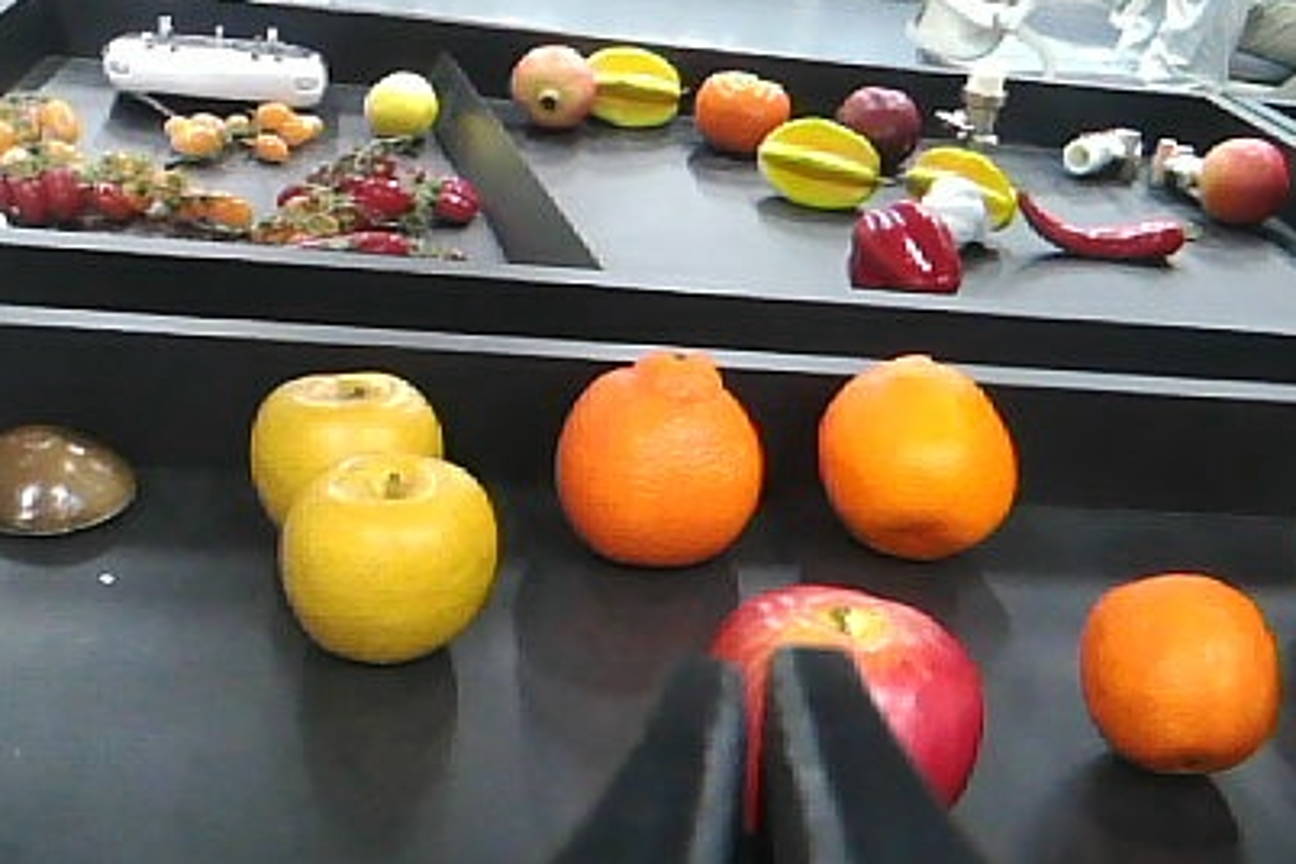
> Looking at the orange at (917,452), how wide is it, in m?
0.090
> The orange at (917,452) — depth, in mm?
730
